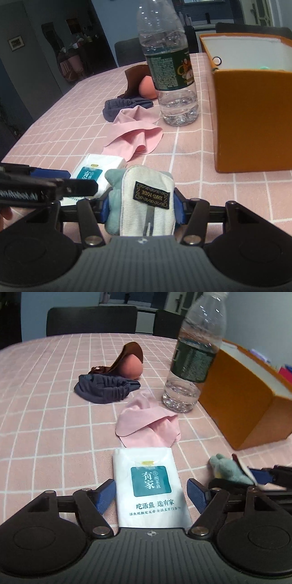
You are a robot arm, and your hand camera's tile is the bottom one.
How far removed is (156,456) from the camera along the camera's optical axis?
18.0cm

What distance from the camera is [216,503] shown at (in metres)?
0.082

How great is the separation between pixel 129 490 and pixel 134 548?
0.099 metres

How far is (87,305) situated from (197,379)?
74.37 inches

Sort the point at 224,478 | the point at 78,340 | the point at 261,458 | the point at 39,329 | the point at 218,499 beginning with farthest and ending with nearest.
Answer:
the point at 39,329, the point at 78,340, the point at 261,458, the point at 224,478, the point at 218,499

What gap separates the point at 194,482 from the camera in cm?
13.2

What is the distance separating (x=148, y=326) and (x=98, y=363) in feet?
6.280

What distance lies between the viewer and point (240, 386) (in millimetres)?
217

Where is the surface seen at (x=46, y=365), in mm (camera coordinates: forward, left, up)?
(345, 255, 186)

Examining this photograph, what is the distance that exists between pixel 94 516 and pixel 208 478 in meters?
0.170

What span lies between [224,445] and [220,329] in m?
0.179

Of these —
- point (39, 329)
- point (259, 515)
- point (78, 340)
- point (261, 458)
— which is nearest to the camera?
point (259, 515)

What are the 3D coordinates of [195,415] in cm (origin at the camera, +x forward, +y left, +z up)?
(28.9, -8.7, 4.0)

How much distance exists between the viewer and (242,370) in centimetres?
20.8

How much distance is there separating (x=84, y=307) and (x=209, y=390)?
66.8cm

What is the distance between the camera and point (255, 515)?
0.190 ft

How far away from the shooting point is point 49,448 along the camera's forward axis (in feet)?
0.629

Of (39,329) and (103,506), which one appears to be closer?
(103,506)

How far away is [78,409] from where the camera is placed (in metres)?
0.249

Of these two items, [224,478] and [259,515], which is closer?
[259,515]

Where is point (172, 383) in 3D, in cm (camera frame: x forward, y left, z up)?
(25.8, -4.2, 8.7)

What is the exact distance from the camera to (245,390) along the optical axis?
8.28 inches

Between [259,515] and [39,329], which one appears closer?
[259,515]
